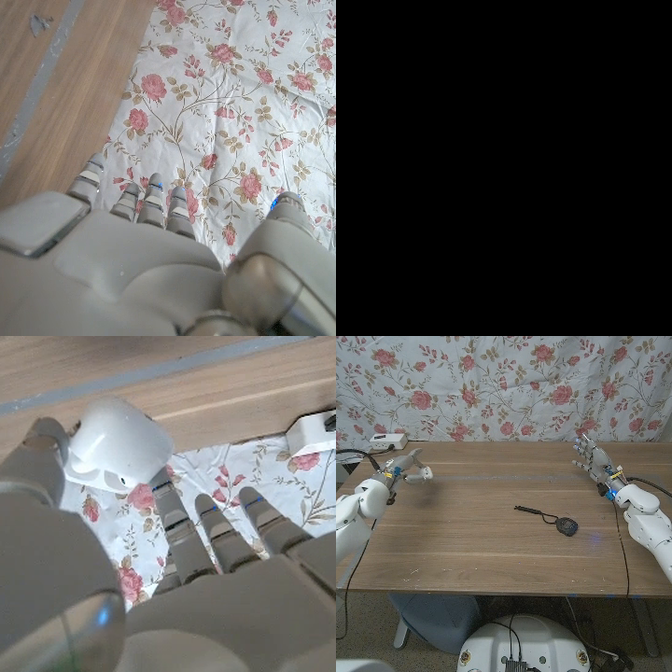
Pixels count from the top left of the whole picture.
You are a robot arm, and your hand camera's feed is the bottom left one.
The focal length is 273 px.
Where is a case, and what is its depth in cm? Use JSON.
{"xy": [117, 446], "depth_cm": 12.3}
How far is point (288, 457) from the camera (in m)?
0.481
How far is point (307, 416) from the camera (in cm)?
41.6
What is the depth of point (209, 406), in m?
0.334
